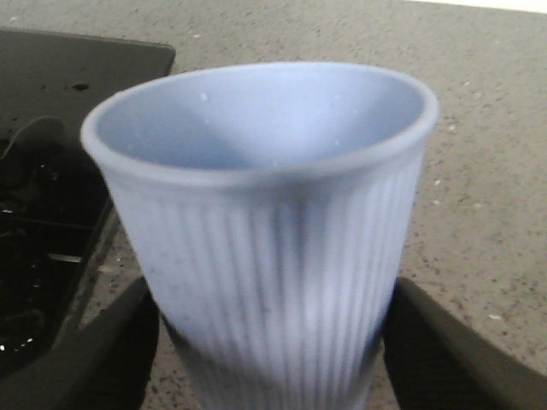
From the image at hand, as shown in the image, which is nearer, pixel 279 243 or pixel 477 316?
pixel 279 243

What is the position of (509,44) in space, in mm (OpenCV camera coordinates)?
(185, -116, 328)

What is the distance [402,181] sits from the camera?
0.235ft

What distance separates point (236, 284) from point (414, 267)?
0.504 ft

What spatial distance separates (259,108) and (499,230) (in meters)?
0.165

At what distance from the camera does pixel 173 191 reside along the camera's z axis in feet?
0.205

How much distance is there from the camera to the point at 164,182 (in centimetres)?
6.2

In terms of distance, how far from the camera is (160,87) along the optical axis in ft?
0.350

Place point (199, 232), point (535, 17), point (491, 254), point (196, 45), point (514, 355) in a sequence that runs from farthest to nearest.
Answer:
1. point (535, 17)
2. point (196, 45)
3. point (491, 254)
4. point (514, 355)
5. point (199, 232)

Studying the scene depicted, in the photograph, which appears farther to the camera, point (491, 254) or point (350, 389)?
point (491, 254)

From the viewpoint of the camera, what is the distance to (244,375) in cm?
8.9

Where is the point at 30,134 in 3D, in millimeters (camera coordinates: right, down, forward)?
(-134, -34, 237)

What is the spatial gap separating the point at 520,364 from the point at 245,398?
56mm

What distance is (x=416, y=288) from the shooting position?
104mm

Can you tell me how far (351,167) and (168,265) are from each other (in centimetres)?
3.7

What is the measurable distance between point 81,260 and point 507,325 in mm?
195

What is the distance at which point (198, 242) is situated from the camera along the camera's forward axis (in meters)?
0.068

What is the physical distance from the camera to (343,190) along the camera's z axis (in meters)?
0.063

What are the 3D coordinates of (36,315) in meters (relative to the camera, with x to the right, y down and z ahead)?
(-0.098, 0.050, 0.177)

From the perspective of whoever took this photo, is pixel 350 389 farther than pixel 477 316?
No

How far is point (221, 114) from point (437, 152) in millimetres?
177

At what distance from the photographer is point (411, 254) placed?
0.687ft

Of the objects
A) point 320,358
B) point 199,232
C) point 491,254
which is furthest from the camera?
point 491,254
